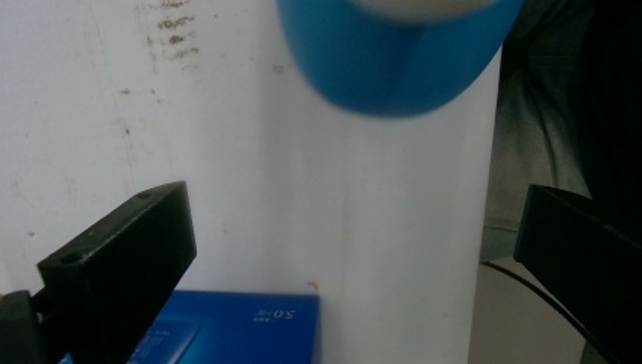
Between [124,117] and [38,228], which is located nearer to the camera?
[124,117]

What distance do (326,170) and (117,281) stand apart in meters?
0.211

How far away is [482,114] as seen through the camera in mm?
248

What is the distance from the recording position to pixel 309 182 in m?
0.273

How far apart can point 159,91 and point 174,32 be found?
0.047 m

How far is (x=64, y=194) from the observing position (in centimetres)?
29.3

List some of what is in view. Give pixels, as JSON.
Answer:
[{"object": "bottle", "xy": [394, 61]}]

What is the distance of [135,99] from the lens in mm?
263

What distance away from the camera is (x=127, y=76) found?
258 millimetres

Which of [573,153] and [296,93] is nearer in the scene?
[296,93]

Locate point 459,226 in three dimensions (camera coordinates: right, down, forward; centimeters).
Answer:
(11.6, 3.7, 27.6)

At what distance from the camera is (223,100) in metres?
0.259

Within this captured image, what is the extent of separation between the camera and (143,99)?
10.33 inches

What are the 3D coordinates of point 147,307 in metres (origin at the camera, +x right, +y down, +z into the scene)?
(-0.040, 0.028, 0.075)

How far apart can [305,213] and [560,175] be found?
0.910ft

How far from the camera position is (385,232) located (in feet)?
0.924

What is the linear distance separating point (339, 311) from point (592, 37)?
355 mm

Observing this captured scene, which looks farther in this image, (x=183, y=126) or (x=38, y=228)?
(x=38, y=228)
